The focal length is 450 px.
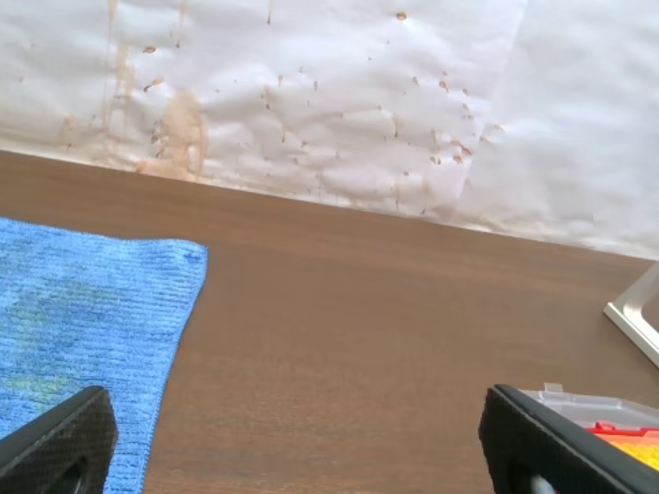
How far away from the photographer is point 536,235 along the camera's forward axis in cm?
66.9

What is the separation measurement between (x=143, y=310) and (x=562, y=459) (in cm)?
32.7

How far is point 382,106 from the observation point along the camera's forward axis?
561mm

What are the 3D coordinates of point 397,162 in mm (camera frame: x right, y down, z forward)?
(87, -111, 595)

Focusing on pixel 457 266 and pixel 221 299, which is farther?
pixel 457 266

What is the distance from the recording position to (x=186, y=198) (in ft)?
1.74

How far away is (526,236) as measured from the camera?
668mm

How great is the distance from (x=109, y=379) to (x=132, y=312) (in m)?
0.07

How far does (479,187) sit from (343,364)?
374 millimetres

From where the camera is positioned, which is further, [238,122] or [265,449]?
[238,122]

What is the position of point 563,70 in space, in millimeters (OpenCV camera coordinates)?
(282, -214, 567)

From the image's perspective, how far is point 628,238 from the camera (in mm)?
687

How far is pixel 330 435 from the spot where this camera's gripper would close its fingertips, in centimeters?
21.4

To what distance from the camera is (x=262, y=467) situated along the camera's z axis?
0.26 meters

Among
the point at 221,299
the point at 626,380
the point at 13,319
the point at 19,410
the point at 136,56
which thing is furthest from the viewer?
the point at 136,56

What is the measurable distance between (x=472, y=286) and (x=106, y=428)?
0.46m

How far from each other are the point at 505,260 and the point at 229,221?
348 millimetres

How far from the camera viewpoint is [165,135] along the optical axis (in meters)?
0.54

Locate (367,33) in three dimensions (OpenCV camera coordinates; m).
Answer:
(0.043, -0.248, 0.522)

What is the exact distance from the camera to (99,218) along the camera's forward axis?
1.449 feet

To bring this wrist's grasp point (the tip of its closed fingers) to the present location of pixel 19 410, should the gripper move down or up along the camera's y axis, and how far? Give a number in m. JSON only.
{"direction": "down", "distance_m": 0.060}

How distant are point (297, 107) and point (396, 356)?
1.079 ft

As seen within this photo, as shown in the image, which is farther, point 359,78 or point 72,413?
point 359,78

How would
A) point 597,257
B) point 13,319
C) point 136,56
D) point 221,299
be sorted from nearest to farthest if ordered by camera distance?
point 13,319, point 221,299, point 136,56, point 597,257

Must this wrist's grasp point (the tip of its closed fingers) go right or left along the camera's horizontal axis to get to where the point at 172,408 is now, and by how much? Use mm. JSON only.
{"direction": "left", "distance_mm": 92}

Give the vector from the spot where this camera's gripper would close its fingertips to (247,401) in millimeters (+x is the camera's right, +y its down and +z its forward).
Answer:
(-46, 69, 201)

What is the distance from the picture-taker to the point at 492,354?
40.9cm
